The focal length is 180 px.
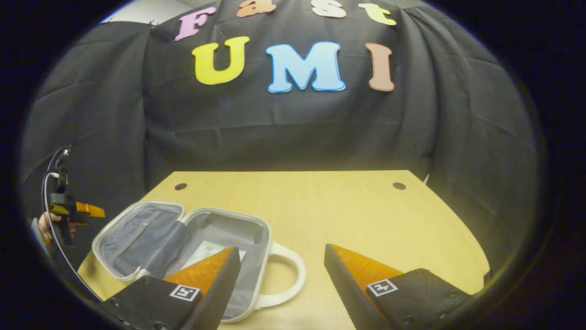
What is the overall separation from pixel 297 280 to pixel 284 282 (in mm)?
52

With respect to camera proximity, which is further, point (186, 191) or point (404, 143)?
point (404, 143)

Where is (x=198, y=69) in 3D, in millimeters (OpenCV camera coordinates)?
(-463, -566, 647)

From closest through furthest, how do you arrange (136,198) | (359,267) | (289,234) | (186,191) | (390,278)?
(390,278), (359,267), (289,234), (186,191), (136,198)

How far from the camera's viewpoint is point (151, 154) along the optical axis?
79.6cm

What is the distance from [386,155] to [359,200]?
0.42 meters

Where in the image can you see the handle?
[294,277]

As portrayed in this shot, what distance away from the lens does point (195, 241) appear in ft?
1.06

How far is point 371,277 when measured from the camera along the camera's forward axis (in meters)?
0.08

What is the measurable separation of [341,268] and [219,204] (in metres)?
0.48

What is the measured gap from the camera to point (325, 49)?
607 millimetres

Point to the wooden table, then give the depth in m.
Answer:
(343, 213), 0.454 m

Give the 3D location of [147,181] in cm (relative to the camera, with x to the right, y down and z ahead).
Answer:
(-86.1, 9.8, 74.8)

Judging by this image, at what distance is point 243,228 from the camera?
1.187 ft

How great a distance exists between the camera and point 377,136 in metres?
0.75

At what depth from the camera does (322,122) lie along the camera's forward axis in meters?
0.74

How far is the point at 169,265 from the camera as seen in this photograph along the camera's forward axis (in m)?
0.23

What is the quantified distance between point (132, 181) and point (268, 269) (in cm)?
97.4

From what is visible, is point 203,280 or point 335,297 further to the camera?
point 335,297

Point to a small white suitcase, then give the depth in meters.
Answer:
(257, 234), 0.343 meters
